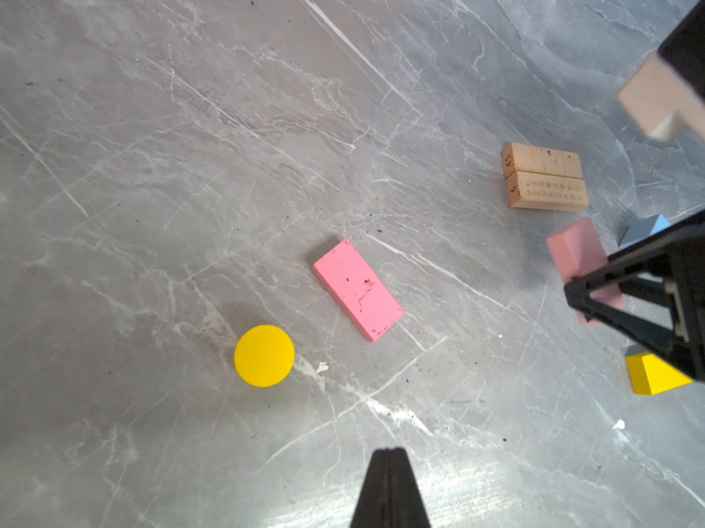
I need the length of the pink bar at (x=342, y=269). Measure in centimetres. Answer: 5.9 centimetres
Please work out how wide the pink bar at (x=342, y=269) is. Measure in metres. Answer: 0.030 metres
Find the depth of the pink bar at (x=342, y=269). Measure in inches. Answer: 8.2 inches
